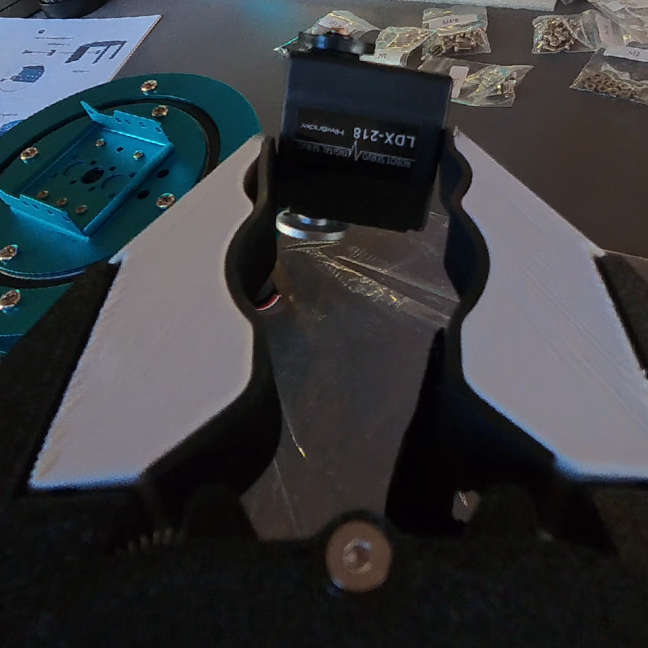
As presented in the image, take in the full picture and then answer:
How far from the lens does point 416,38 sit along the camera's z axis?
0.310m

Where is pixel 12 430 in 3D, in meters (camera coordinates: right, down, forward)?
(-0.036, 0.011, 0.074)

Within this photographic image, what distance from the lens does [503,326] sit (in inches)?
3.17

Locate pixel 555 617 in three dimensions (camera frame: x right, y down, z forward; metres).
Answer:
(0.020, 0.024, 0.053)

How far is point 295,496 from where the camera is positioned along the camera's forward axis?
0.666ft

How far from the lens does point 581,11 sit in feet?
0.972

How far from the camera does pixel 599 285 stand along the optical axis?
85 millimetres

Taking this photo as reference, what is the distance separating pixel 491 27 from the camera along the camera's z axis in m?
0.306

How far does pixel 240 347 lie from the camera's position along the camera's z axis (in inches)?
3.18

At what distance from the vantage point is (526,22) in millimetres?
301

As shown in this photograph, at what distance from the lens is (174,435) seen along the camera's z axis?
2.84 inches
